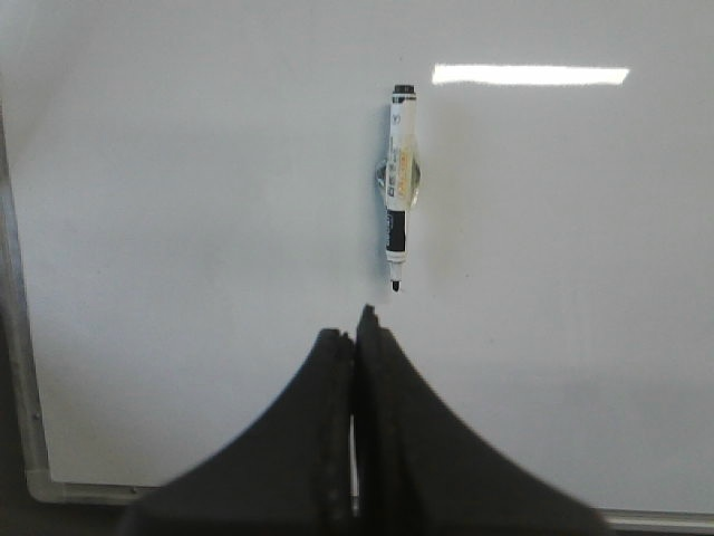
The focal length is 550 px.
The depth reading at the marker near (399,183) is 35 centimetres.
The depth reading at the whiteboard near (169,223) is 39 centimetres.
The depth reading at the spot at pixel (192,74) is 37 centimetres.
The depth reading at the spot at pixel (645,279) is 38 centimetres.
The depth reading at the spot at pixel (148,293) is 41 centimetres.
